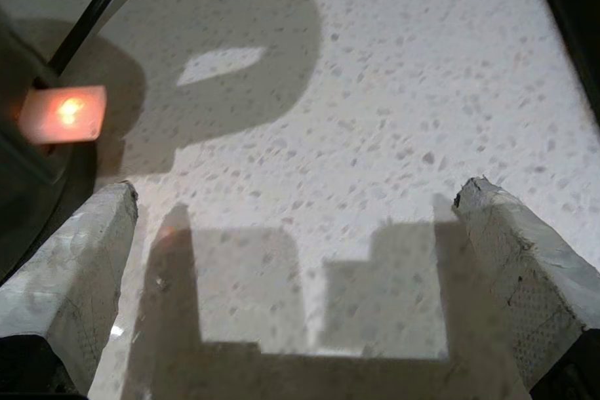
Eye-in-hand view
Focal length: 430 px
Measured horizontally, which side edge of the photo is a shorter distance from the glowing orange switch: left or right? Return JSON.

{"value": "left"}

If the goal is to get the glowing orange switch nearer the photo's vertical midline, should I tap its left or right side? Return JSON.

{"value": "left"}

